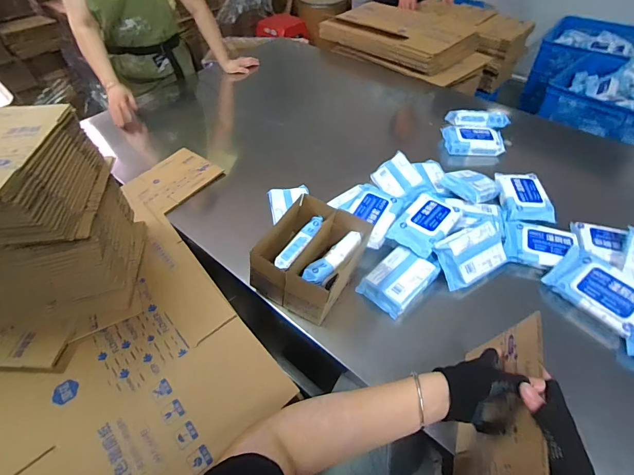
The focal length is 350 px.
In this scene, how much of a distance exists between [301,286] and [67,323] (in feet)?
1.29

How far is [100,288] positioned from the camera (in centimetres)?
58.8

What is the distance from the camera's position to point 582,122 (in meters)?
2.03

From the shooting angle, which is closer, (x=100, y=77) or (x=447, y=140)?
(x=447, y=140)

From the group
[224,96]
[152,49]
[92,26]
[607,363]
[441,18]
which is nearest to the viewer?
[607,363]

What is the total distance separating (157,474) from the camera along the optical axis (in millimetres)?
464

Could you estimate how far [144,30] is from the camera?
1.31 metres

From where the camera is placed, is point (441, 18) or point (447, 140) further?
point (441, 18)

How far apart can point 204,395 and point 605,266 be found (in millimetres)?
792

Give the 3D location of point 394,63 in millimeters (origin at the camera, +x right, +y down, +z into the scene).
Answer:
(333, -749, 1502)

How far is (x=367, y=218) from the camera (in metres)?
0.81

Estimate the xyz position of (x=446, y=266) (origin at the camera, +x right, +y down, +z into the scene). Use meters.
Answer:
(0.278, 0.062, 0.748)

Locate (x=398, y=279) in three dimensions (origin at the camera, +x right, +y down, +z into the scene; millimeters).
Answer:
(171, 88, 732)

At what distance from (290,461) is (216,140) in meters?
1.56

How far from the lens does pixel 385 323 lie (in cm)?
73.3

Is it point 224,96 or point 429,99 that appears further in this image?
point 429,99

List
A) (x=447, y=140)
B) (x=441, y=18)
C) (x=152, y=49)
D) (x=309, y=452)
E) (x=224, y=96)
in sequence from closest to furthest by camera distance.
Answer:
1. (x=309, y=452)
2. (x=447, y=140)
3. (x=152, y=49)
4. (x=224, y=96)
5. (x=441, y=18)

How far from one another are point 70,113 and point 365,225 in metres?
0.53

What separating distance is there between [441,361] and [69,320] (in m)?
0.68

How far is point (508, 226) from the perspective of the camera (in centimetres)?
84.2

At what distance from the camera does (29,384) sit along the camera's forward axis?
536 mm

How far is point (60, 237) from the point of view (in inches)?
18.56

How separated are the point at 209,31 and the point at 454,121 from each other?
40.32 inches
